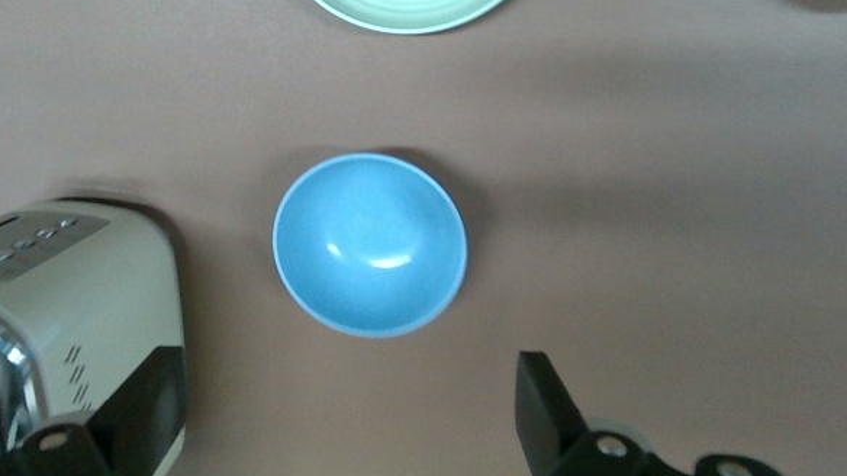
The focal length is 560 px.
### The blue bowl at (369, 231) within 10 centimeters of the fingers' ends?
No.

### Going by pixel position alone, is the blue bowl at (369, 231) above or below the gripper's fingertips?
Above.

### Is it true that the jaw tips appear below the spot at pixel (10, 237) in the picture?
Yes.

